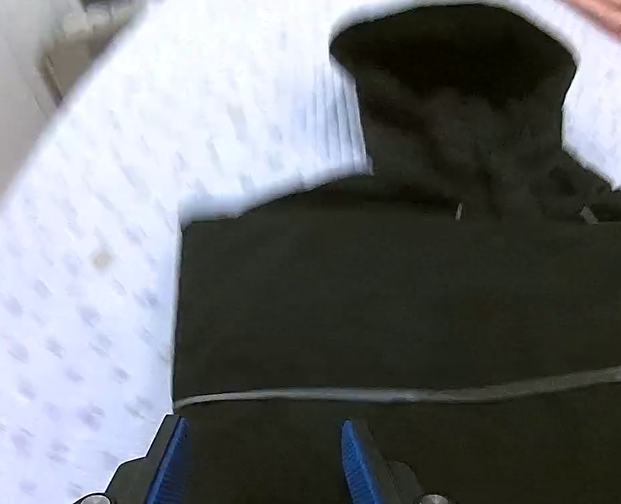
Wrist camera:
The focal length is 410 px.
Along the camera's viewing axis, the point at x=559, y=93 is 34.9 centimeters out.
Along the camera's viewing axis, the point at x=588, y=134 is 39.1 centimeters out.
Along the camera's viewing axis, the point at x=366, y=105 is 35.1 centimeters out.
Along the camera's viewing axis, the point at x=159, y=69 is 54.3 centimeters out.
